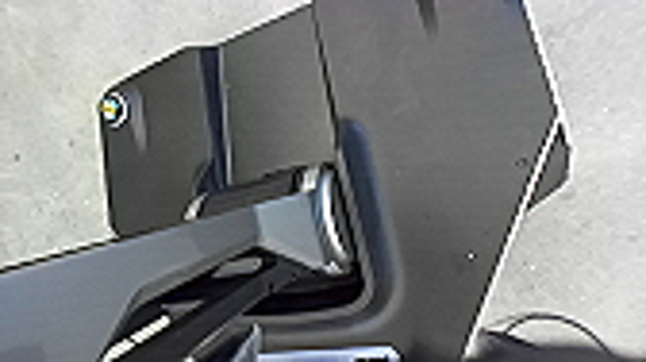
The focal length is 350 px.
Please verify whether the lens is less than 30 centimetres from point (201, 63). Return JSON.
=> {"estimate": false}
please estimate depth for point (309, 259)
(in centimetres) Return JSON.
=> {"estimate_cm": 31.2}
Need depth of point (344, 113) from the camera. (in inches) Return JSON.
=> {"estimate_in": 16.5}
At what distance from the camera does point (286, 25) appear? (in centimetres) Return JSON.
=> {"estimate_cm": 52.3}
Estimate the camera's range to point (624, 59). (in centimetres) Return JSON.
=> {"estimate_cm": 55.7}
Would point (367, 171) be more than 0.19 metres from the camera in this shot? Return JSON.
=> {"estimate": true}
